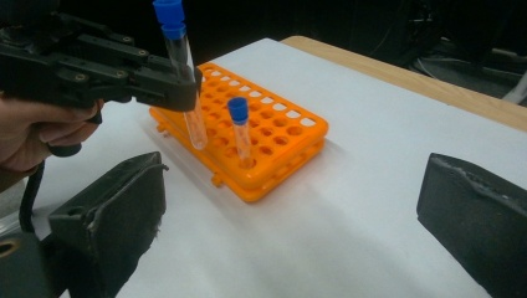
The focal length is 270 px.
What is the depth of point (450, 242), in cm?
7.5
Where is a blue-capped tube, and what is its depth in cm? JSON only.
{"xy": [236, 104], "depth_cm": 21.2}
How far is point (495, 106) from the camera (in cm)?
40.1
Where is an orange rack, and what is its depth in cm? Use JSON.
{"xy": [287, 130], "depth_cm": 29.8}
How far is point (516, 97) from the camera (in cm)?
133.6
